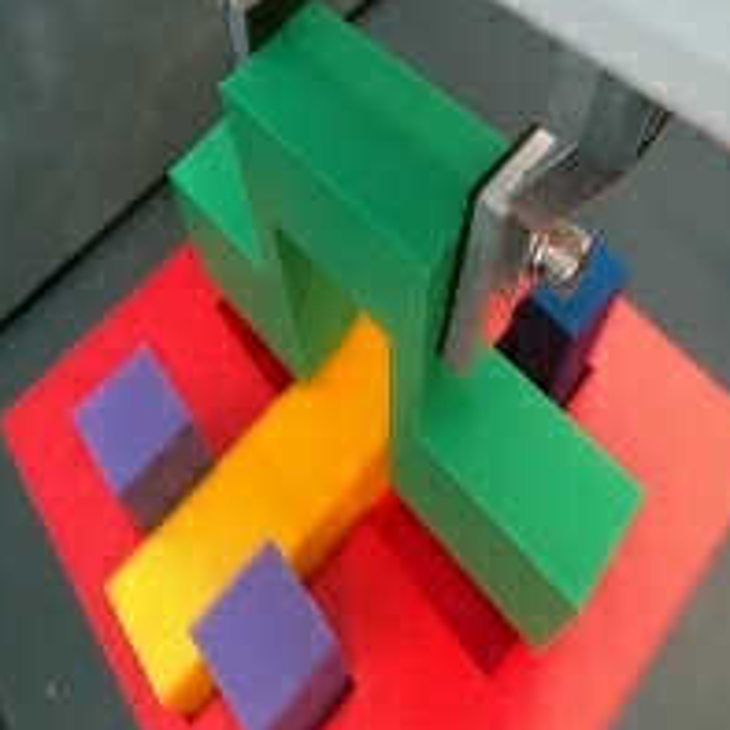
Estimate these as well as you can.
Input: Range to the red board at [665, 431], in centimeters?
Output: Maybe 23 centimeters.
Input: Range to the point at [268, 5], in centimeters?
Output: Maybe 14 centimeters.
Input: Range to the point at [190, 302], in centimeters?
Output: Maybe 27 centimeters.
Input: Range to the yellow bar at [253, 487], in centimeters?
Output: Maybe 20 centimeters.
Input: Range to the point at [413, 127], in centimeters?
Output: Maybe 13 centimeters.
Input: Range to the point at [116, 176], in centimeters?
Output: Maybe 35 centimeters.
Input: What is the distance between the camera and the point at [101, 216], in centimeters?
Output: Its depth is about 35 centimeters.
